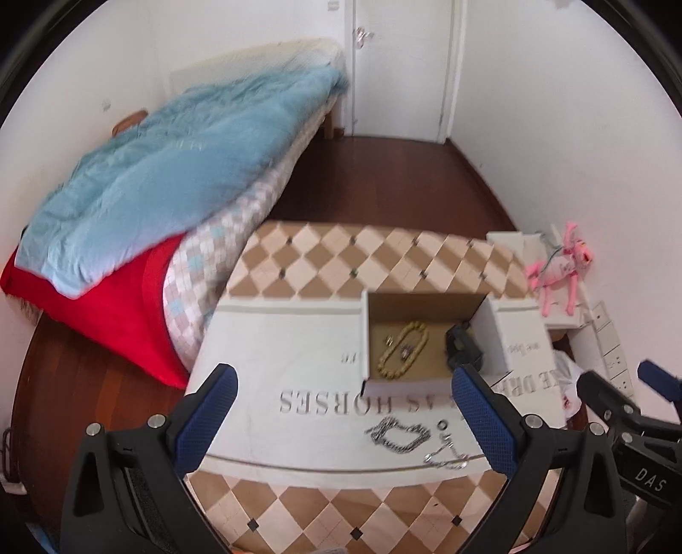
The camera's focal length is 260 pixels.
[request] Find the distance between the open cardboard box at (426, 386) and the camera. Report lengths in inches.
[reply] Estimated at 10.7 inches.
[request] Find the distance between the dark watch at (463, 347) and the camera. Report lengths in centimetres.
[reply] The depth is 29.8 centimetres.
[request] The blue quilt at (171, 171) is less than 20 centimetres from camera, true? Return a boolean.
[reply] false
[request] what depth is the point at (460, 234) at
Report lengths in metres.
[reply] 1.222 metres from the camera.
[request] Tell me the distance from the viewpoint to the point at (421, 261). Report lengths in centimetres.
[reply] 46.1 centimetres.
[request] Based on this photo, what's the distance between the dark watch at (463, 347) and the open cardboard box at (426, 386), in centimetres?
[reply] About 7.1 centimetres, straight-line.
